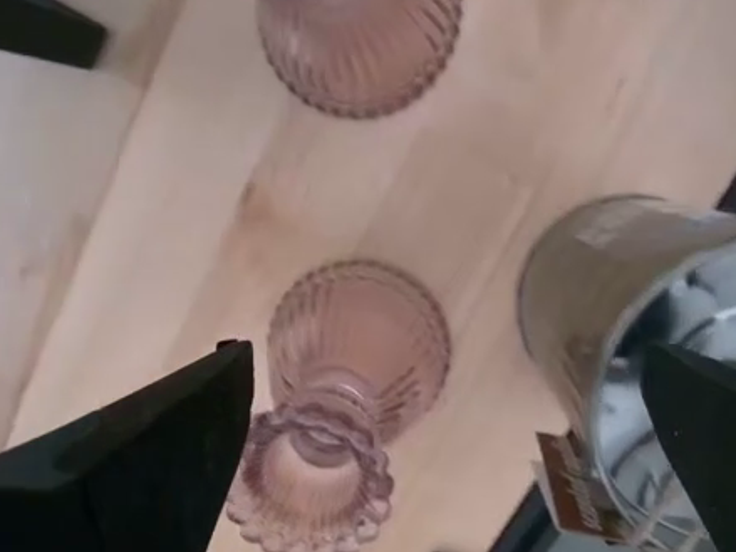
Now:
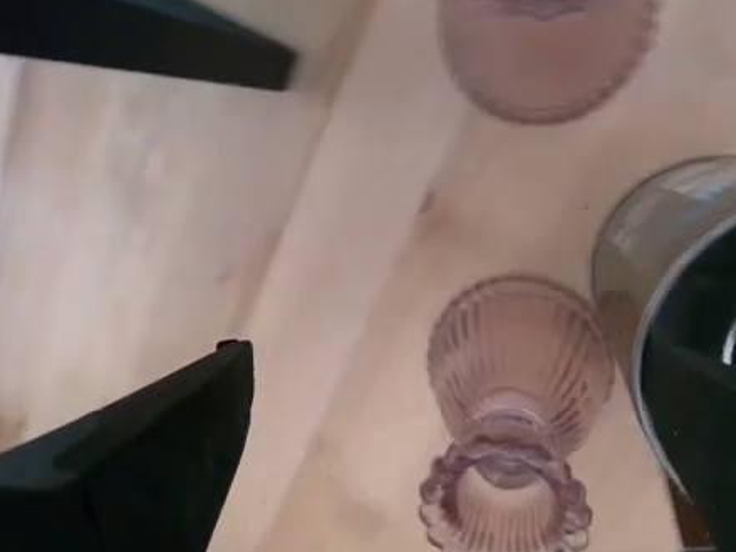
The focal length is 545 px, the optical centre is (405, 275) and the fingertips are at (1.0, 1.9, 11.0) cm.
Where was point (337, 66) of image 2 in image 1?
[152, 47]
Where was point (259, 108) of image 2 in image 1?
[65, 85]
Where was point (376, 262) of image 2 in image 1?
[196, 252]
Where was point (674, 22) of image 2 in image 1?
[474, 32]
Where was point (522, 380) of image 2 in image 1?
[356, 362]
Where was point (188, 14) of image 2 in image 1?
out of view
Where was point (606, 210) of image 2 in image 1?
[425, 203]
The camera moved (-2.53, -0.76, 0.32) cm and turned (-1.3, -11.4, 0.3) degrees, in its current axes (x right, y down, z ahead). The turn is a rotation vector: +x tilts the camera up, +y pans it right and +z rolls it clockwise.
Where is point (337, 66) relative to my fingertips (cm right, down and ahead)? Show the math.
In image 1: (152, 47)
Lens distortion: small
Corrected for the turn = (152, 47) rotated by (1.3, 11.4, -0.3) degrees = (271, 49)
Parallax in x = 271 - 337 = -66 px
Pixels from centre = 271 - 405 = -134 px
Depth = (focal length × move right - pixels from centre × move ahead) / parallax = (545 × (-2.53) - (-134) × 0.32) / (-66) = (-1378.85 - (-42.88)) / (-66) = -1335.97 / (-66) = 20.2 cm
Right of the camera = (x - centre x) × depth / focal length = (337 - 405) × 20.2 / 545 = -2.5 cm
Down from the camera = (y - centre y) × depth / focal length = (66 - 275) × 20.2 / 545 = -7.7 cm
From the fingertips = (right, down, depth) - fingertips = (-2.5, -7.7, 20.2) - (1.0, 1.9, 11.0) = (-3.5, -9.6, 9.2) cm
Between the fingers? no
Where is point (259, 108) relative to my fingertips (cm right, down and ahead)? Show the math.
In image 1: (65, 85)
Lens distortion: small
Corrected for the turn = (65, 85) rotated by (1.3, 11.4, -0.3) degrees = (198, 91)
Parallax in x = 198 - 259 = -61 px
Pixels from centre = 198 - 405 = -207 px
Depth = (focal length × move right - pixels from centre × move ahead) / parallax = (545 × (-2.53) - (-207) × 0.32) / (-61) = (-1378.85 - (-66.24)) / (-61) = -1312.61 / (-61) = 21.5 cm
Right of the camera = (x - centre x) × depth / focal length = (259 - 405) × 21.5 / 545 = -5.8 cm
Down from the camera = (y - centre y) × depth / focal length = (108 - 275) × 21.5 / 545 = -6.6 cm
From the fingertips = (right, down, depth) - fingertips = (-5.8, -6.6, 21.5) - (1.0, 1.9, 11.0) = (-6.8, -8.5, 10.5) cm
Between the fingers? no
